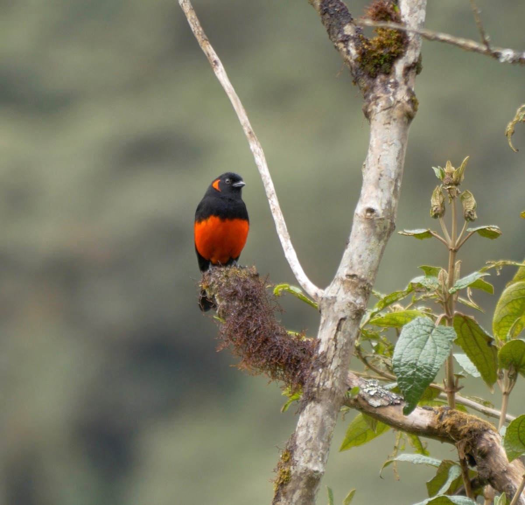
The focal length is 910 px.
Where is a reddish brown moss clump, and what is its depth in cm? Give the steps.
Pixel: (257, 327)
Edges: (213, 269), (301, 387)
Size in the image = √((301 − 213)² + (387 − 269)²) = 147 px
Actual size ≈ 19.4 cm
Distance from the camera = focal length × actual size ÷ size in the image = 910 × 19.4 ÷ 147 = 120.1 cm
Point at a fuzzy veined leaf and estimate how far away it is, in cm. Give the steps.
Pixel: (419, 357)
Edges: (404, 412), (432, 321)
Size in the image = √((432 − 404)² + (412 − 321)²) = 95 px
Actual size ≈ 10.5 cm
Distance from the camera = focal length × actual size ÷ size in the image = 910 × 10.5 ÷ 95 = 100.6 cm
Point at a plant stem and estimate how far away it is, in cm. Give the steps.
Pixel: (451, 303)
Edges: (449, 405), (454, 188)
Size in the image = √((454 − 449)² + (405 − 188)²) = 217 px
Actual size ≈ 25.7 cm
Distance from the camera = focal length × actual size ÷ size in the image = 910 × 25.7 ÷ 217 = 107.8 cm
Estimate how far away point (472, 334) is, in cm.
111.4
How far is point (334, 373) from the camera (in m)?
1.013
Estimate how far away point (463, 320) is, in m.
1.114
